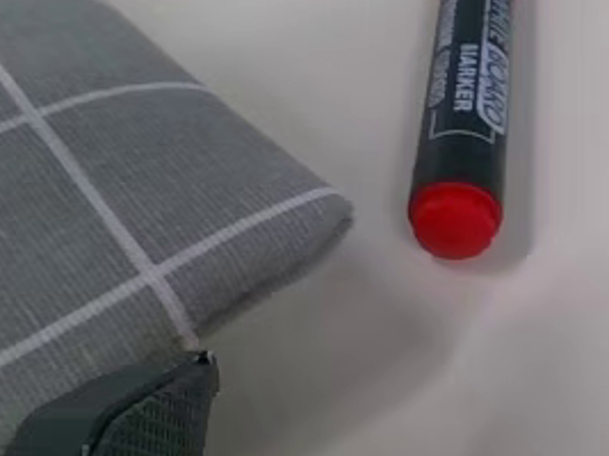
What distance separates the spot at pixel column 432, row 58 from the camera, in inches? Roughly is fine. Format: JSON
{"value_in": 9}
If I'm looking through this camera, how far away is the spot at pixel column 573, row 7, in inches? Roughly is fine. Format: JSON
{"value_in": 9}
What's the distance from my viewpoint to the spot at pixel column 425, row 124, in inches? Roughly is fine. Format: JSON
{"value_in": 7}
